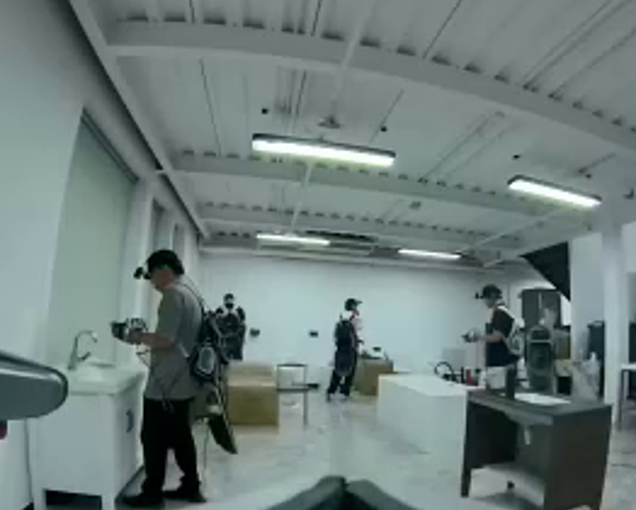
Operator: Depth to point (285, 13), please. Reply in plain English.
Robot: It's roughly 2.08 m from the lens.
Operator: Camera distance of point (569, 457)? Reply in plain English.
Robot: 1.47 m from the camera.
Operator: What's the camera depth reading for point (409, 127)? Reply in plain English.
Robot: The camera is 3.22 m from point (409, 127).
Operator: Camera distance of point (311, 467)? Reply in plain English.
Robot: The camera is 2.74 m from point (311, 467).
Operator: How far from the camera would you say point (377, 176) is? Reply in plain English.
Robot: Roughly 4.24 m.
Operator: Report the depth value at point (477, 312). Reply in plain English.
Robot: I'd estimate 5.49 m.
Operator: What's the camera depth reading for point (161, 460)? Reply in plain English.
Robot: Point (161, 460) sits about 1.93 m away.
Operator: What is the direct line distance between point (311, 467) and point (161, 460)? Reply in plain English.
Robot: Around 1.33 m, point to point.
